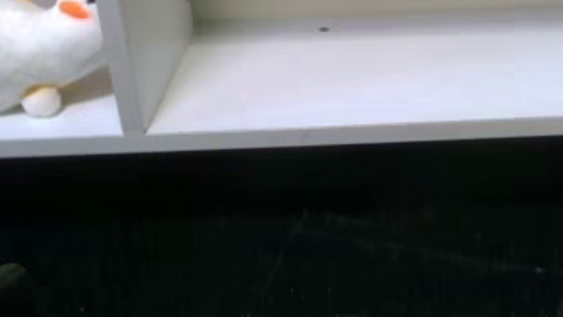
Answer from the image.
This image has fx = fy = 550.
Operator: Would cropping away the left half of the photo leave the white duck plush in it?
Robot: no
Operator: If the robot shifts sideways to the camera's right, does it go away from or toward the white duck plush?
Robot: away from
